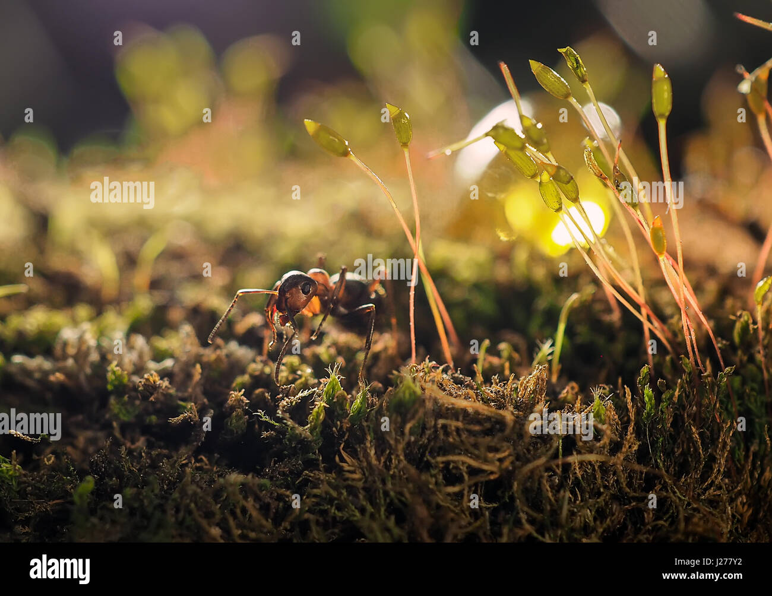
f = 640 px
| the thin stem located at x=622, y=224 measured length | 1 centimetre |
